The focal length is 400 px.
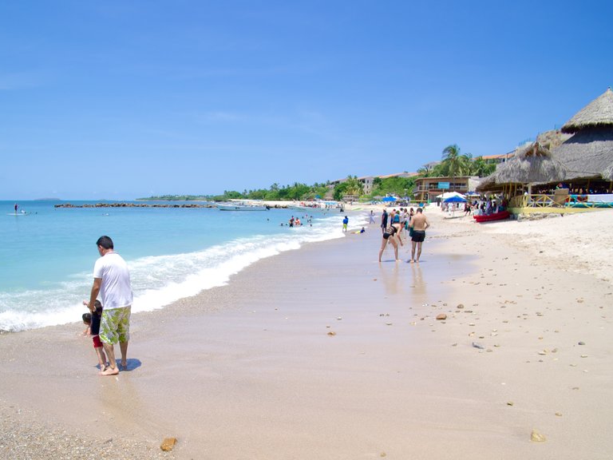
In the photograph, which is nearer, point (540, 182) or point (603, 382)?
point (603, 382)

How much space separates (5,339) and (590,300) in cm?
901

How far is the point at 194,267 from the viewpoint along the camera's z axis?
1267 centimetres

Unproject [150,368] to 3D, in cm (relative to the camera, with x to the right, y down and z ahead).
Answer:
(-183, 162, 456)

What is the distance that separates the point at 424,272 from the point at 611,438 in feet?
24.8

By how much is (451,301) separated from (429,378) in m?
3.43

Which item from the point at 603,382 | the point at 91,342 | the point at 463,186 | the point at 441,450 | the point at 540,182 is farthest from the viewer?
the point at 463,186

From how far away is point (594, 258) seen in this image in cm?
977

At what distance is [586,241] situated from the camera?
12.1 meters

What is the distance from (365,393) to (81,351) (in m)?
3.77

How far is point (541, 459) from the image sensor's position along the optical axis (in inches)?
110

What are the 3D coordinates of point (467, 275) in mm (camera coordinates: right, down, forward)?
(3810, 1097, 9670)

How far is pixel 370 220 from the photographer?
1511 inches

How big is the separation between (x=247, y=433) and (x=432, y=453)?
4.64ft

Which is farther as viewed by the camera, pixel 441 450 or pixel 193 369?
pixel 193 369

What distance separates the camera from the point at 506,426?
323cm

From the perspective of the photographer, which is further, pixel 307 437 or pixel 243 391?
pixel 243 391

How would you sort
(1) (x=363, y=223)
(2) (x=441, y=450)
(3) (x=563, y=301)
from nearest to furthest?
(2) (x=441, y=450), (3) (x=563, y=301), (1) (x=363, y=223)

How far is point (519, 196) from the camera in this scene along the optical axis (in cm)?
2629

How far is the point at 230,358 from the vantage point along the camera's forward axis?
483 centimetres

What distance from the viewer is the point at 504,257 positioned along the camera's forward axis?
12.0 m

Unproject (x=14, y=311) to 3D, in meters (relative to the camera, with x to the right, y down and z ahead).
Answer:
(-5.46, 1.52, 7.17)

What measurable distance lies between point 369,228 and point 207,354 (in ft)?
91.7
